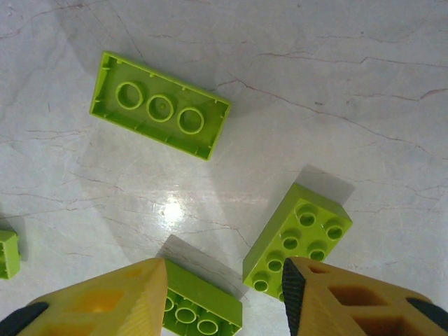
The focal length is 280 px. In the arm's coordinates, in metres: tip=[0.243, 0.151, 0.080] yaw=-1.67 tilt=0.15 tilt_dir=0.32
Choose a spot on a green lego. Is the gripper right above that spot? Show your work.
Green lego: at (199, 309)
Where the gripper would land: (231, 191)
Gap right in the picture ≈ -0.020 m
Gap up in the picture ≈ -0.074 m
Picture right, in the arm's axes = (cos(yaw), sin(yaw)) = (cos(-1.67), sin(-1.67)) = (-0.099, -0.995)
Picture up, in the arm's axes = (-sin(yaw), cos(yaw)) = (0.995, -0.099)
Move = gap right × picture right + gap up × picture up = -0.020 × (-0.099, -0.995) + (-0.074) × (0.995, -0.099) = (-0.072, 0.027) m
New position = tip + move = (0.243, 0.151) + (-0.072, 0.027) = (0.171, 0.178) m
Length of the move = √((-0.072)² + 0.027²) = 0.077 m
Lined up (within 0.02 m)? 0.077 ≥ 0.02, so no
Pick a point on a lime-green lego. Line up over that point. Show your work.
Lime-green lego: at (145, 101)
Where the gripper would land: (231, 191)
Gap right in the picture ≈ -0.042 m
Gap up in the picture ≈ 0.052 m
Picture right, in the arm's axes = (cos(yaw), sin(yaw)) = (cos(-1.67), sin(-1.67)) = (-0.099, -0.995)
Picture up, in the arm's axes = (-sin(yaw), cos(yaw)) = (0.995, -0.099)
Move = gap right × picture right + gap up × picture up = -0.042 × (-0.099, -0.995) + 0.052 × (0.995, -0.099) = (0.056, 0.037) m
New position = tip + move = (0.243, 0.151) + (0.056, 0.037) = (0.299, 0.188) m
Length of the move = √(0.056² + 0.037²) = 0.067 m
Lined up before the move (within 0.02 m)? 0.067 ≥ 0.02, so no
